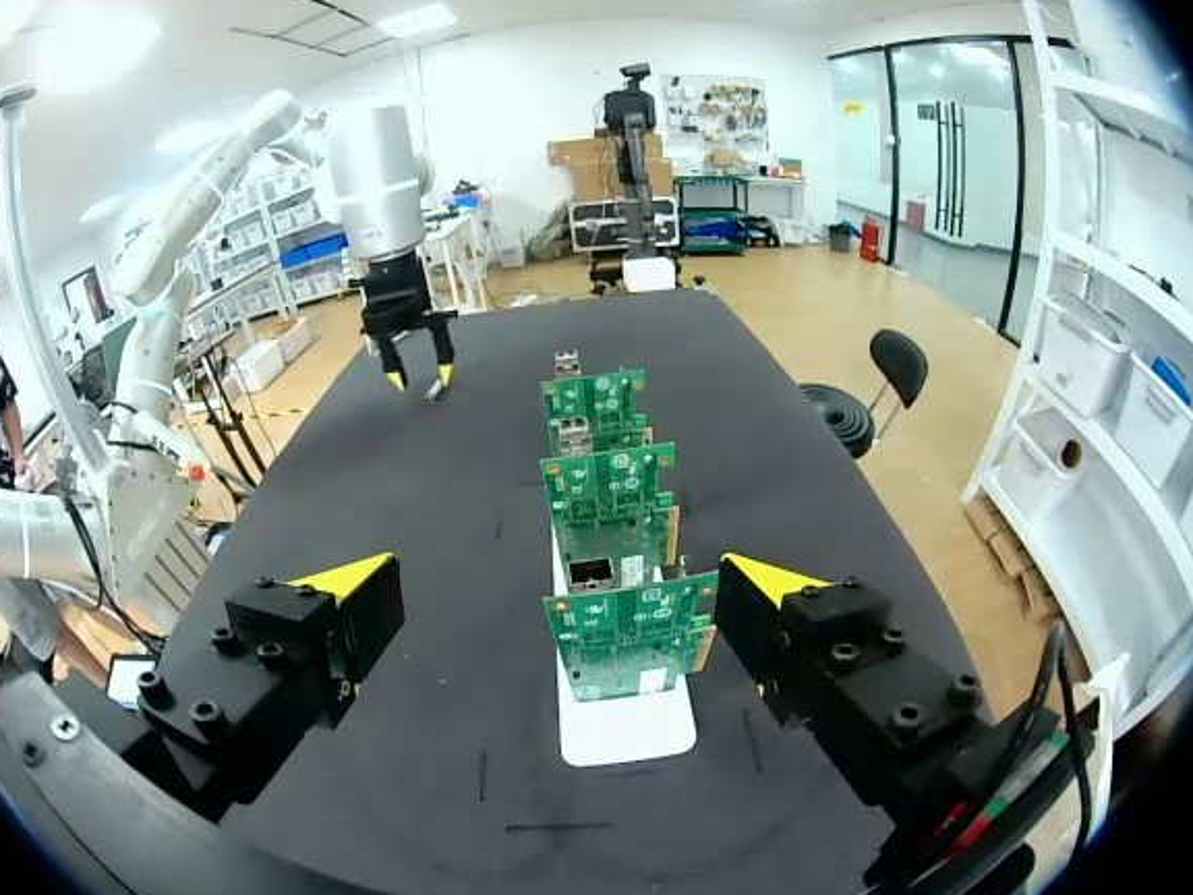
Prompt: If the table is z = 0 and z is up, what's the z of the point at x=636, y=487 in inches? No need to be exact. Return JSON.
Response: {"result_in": 5}

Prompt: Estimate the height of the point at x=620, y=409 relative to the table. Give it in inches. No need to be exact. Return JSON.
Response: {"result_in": 5}

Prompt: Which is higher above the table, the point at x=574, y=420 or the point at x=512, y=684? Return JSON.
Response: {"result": "point at x=574, y=420"}

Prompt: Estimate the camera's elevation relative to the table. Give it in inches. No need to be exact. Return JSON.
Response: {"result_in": 11}

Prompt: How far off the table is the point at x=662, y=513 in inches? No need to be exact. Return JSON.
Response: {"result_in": 4}

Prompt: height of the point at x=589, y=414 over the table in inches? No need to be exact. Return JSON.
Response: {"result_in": 5}

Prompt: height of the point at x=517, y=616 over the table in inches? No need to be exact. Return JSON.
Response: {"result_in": 0}

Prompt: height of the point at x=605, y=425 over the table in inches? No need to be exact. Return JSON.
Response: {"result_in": 4}

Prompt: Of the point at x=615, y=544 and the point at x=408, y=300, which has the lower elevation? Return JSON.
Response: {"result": "point at x=615, y=544"}

